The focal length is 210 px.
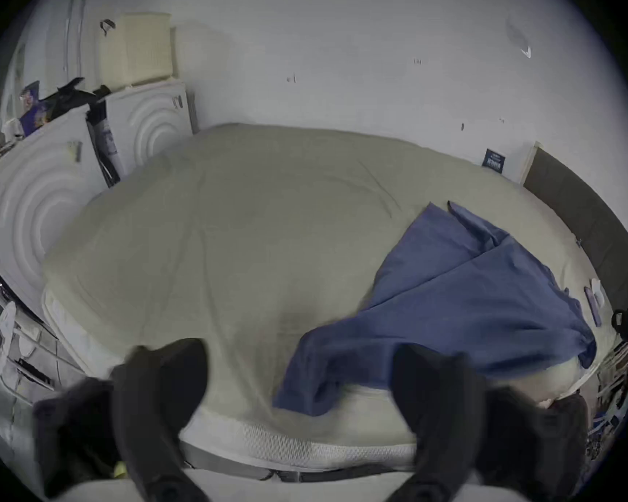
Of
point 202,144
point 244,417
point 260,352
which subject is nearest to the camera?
point 244,417

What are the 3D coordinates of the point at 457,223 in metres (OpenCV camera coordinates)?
(0.305, -0.058, 0.370)

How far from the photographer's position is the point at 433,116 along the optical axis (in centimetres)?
85.5

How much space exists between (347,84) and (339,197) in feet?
2.836

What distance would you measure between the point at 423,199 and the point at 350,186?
0.602 ft

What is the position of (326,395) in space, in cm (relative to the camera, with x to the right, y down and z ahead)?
(1.4, 13.9, 16.7)

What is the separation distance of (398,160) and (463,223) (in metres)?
0.376

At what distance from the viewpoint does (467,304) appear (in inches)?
9.45

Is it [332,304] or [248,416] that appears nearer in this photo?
[248,416]

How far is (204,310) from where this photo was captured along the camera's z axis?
0.226 meters

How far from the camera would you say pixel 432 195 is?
0.470 m

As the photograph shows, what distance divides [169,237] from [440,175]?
2.644 ft

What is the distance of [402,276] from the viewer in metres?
0.274

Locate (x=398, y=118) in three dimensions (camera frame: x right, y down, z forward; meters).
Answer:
(0.464, -0.711, 0.908)

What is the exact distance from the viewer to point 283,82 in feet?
2.811

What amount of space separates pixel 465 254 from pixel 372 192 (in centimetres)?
23.5

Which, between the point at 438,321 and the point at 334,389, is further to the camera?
the point at 438,321

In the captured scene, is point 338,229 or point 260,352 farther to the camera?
point 338,229

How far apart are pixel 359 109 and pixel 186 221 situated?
1.023 metres

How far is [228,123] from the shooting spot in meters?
1.018

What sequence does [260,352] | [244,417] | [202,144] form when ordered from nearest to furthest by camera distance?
1. [244,417]
2. [260,352]
3. [202,144]

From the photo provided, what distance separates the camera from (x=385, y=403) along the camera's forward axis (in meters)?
0.171

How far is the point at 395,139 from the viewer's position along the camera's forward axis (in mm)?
958
